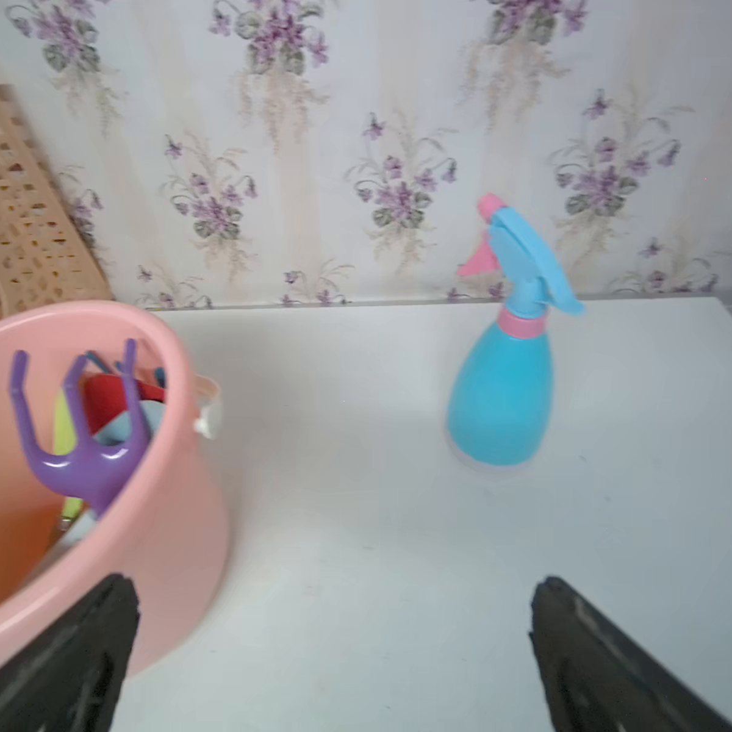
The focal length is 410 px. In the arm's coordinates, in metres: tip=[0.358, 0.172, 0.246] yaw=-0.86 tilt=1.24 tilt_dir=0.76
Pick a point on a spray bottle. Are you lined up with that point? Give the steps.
Spray bottle: pixel (499, 393)
Going straight down, the gripper lands at: (373, 724)
Gap right in the image ≈ 0.112 m
Gap up in the image ≈ 0.174 m
Image right, in the arm's axes = (cos(yaw), sin(yaw)) = (cos(-0.86), sin(-0.86)) = (0.652, -0.758)
Image up, in the arm's axes = (-sin(yaw), cos(yaw)) = (0.758, 0.652)
Move = gap right × image right + gap up × image up = 0.112 × (0.652, -0.758) + 0.174 × (0.758, 0.652) = (0.205, 0.029) m
Goal = tip + move = (0.358, 0.172) + (0.205, 0.029) = (0.563, 0.201) m
Distance to move = √(0.205² + 0.029²) = 0.207 m
Lined up (within 0.02 m)? 0.207 ≥ 0.02, so no
